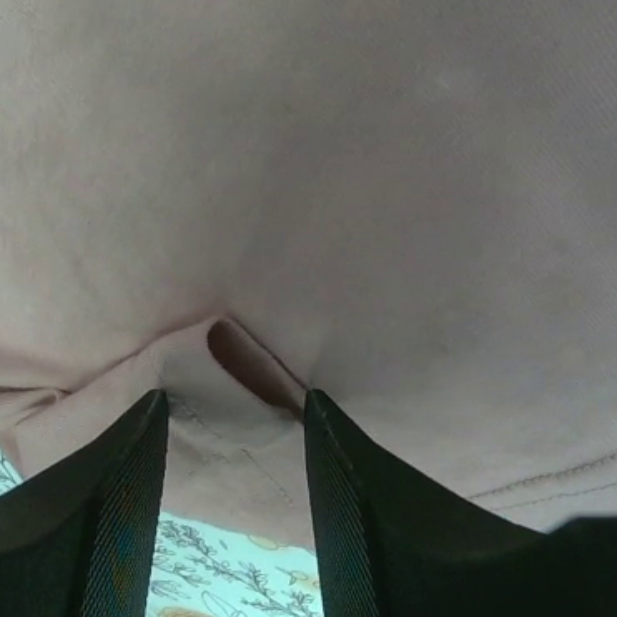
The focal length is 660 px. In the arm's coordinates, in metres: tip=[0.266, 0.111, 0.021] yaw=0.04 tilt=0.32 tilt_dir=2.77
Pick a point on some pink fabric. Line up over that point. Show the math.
Pink fabric: at (448, 157)
Spot straight below the gripper: (237, 394)
Gap right in the picture ~ 0.035 m
Gap up in the picture ~ 0.064 m
Picture right, in the arm's axes = (cos(yaw), sin(yaw)) = (cos(0.04), sin(0.04)) = (0.999, 0.040)
Picture up, in the arm's axes = (-sin(yaw), cos(yaw)) = (-0.040, 0.999)
Move = gap right * picture right + gap up * picture up = 0.035 * (0.999, 0.040) + 0.064 * (-0.040, 0.999) = (0.032, 0.065) m
New position = tip + move = (0.266, 0.111) + (0.032, 0.065) = (0.298, 0.176) m
Distance to move = sqrt(0.032**2 + 0.065**2) = 0.072 m
Lined up already (within 0.02 m)? 0.072 >= 0.02, so no
